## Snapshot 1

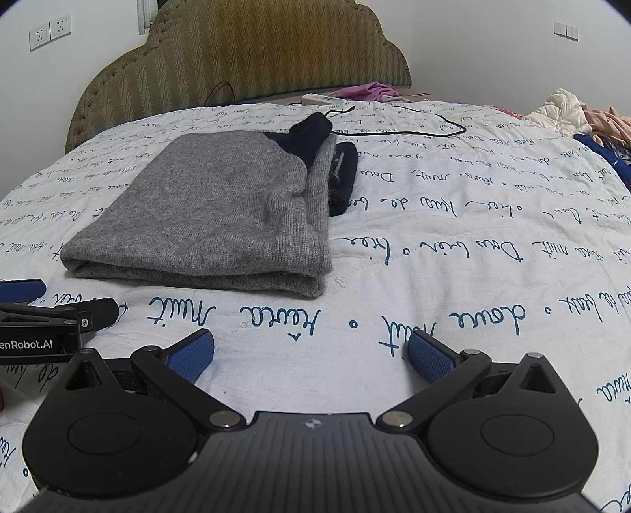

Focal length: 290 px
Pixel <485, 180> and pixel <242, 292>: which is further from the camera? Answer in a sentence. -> From the camera's viewpoint, the farther of pixel <485, 180> and pixel <242, 292> is pixel <485, 180>.
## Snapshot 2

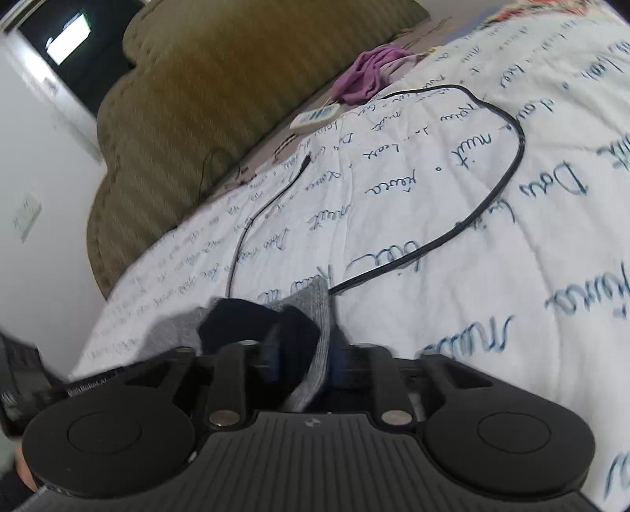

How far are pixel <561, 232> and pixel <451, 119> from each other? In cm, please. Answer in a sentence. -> The distance of pixel <561, 232> from pixel <451, 119> is about 16 centimeters.
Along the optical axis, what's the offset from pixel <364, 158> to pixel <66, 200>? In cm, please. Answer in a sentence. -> The range offset of pixel <66, 200> beyond pixel <364, 158> is 50 centimeters.
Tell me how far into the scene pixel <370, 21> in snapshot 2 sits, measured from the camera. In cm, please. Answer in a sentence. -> The photo places pixel <370, 21> in snapshot 2 at a depth of 101 centimeters.
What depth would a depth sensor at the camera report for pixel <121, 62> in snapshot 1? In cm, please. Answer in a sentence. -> The depth of pixel <121, 62> in snapshot 1 is 68 centimeters.
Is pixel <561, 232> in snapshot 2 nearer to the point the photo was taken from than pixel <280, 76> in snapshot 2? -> yes
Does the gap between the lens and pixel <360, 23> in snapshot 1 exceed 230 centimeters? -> no
